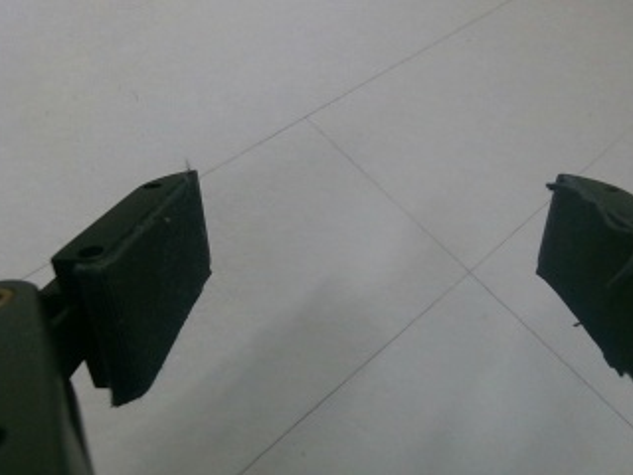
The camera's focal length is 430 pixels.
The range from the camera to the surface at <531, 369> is 5 in.
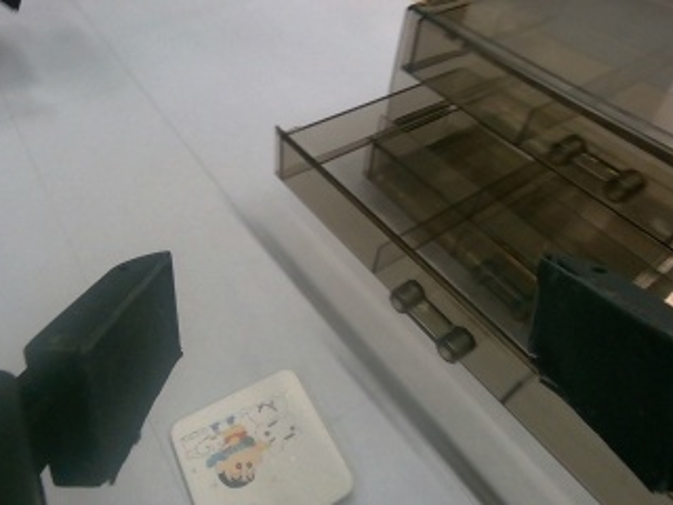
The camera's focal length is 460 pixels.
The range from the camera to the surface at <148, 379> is 3 in.
